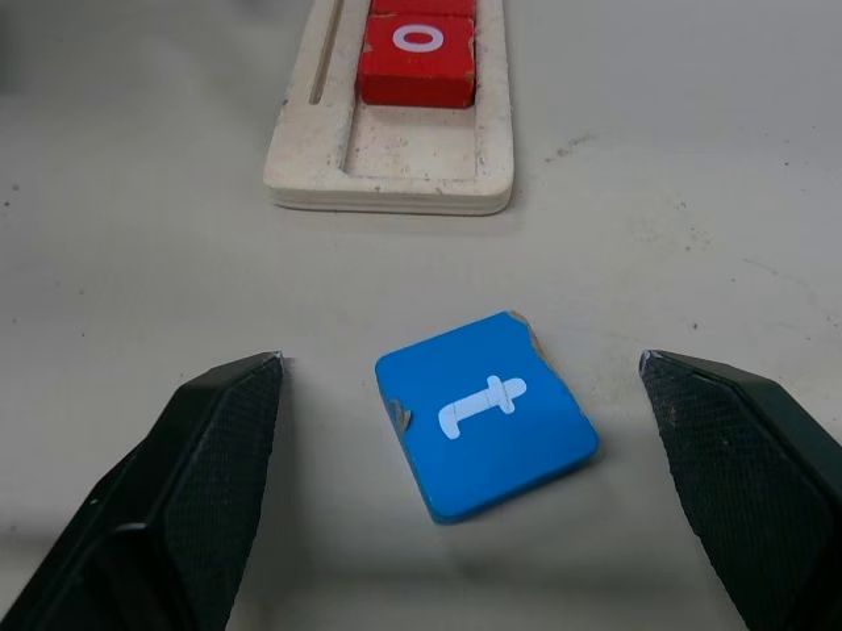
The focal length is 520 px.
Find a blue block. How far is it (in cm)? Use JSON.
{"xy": [490, 423], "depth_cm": 9.0}
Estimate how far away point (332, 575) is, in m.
0.08
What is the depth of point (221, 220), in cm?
11.9
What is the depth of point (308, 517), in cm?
8.5
